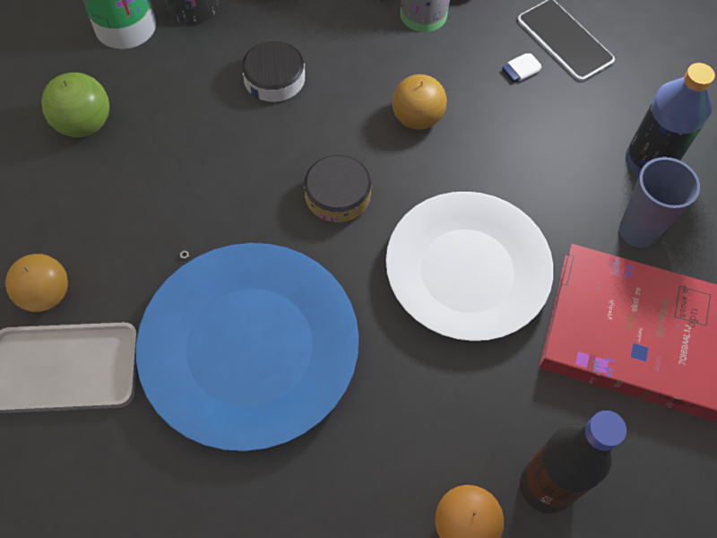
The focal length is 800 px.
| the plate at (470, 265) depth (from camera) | 99.5 centimetres |
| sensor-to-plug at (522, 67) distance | 112.8 centimetres |
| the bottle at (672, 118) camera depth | 95.4 centimetres |
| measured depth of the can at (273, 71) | 109.0 centimetres |
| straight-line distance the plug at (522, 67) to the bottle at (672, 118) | 24.8 centimetres |
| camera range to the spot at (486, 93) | 112.2 centimetres |
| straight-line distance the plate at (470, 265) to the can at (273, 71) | 37.8 centimetres |
